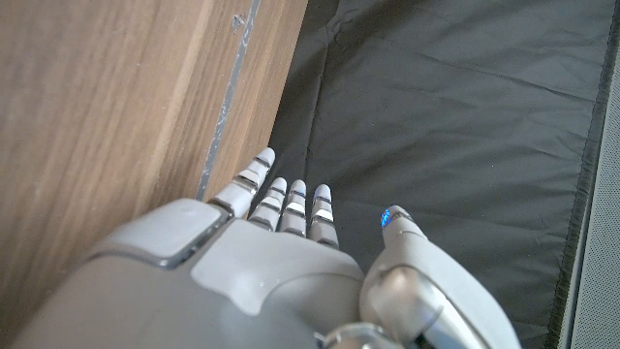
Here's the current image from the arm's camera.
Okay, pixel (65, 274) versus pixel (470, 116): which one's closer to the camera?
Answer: pixel (65, 274)
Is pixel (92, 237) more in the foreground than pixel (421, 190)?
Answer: Yes.
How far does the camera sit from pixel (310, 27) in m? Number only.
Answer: 0.532
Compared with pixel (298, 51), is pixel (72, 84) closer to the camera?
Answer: Yes.
